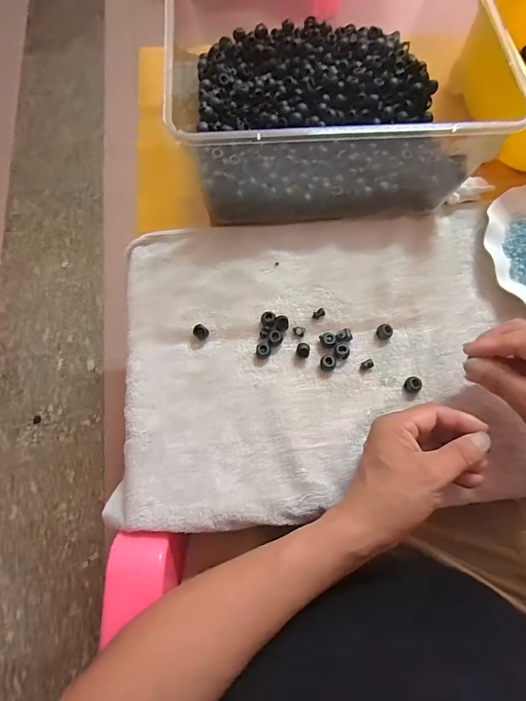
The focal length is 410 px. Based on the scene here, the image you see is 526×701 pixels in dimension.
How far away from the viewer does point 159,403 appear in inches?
15.33

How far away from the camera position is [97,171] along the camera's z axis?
1141 millimetres

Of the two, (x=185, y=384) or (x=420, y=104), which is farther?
(x=420, y=104)

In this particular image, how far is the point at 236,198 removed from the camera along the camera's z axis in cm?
42.2

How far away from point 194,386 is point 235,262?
0.141 metres

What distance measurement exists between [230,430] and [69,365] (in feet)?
2.268

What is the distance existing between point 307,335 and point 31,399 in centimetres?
75.4

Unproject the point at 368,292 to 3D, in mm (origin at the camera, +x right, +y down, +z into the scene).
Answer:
(110, -61, 434)

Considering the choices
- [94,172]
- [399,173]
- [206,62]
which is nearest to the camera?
[399,173]

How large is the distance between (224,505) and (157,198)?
1.149ft

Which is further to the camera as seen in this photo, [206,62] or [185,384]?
[206,62]

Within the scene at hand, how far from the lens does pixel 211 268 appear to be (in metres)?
0.441

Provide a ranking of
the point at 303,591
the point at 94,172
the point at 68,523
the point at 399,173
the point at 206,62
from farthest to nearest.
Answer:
the point at 94,172, the point at 68,523, the point at 206,62, the point at 399,173, the point at 303,591

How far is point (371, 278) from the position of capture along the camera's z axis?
1.439ft

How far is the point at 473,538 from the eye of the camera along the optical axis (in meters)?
0.404

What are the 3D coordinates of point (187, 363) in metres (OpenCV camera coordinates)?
(-0.074, 0.013, 0.405)

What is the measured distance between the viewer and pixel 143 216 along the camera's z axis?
48.9cm

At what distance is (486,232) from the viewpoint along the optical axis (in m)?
0.443

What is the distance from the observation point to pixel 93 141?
1.202 metres

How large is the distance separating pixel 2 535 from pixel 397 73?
1003mm

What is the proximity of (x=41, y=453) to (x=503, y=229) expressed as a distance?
0.902m

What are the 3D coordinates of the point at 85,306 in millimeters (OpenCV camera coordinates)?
(-427, -107, 995)

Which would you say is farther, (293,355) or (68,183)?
(68,183)
